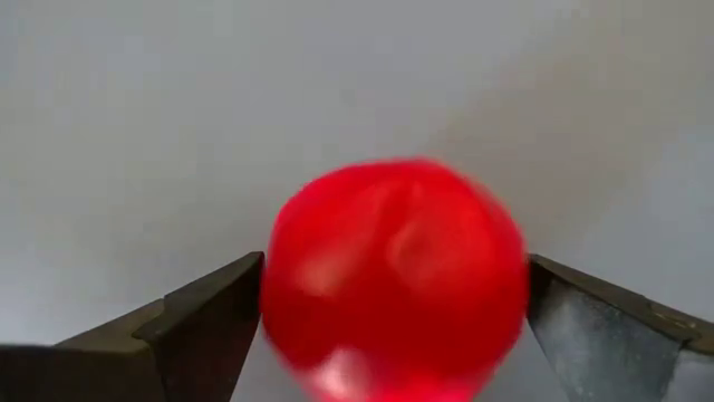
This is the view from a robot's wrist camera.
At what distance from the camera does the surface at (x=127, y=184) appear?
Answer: 14.4 cm.
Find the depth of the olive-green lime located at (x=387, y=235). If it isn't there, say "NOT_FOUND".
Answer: NOT_FOUND
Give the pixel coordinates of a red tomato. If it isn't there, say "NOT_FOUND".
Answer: (x=396, y=280)
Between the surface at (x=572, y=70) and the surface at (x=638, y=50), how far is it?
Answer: 3.1 cm.
